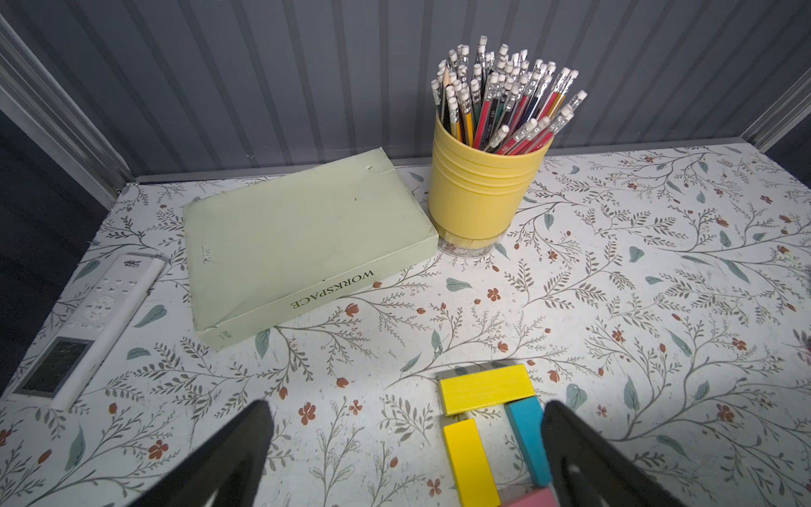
With respect to the gripper tips, the lateral displacement of the pale green book is 12.5 centimeters left.
The white remote lies ahead of the gripper tips, along the gripper axis, by 17.6 centimeters.
Only counting the approach direction, the pale green book is forward of the fingertip plane by 24.5 centimeters.
The left-right offset of the yellow pencil cup with respect to the end effector is 7.5 centimeters right.
Moving straight along its axis, the tool tip reaches the level of the yellow pencil cup after 21.7 centimeters.
The arm's lateral step to align the jaws with the white remote is 32.5 centimeters left.
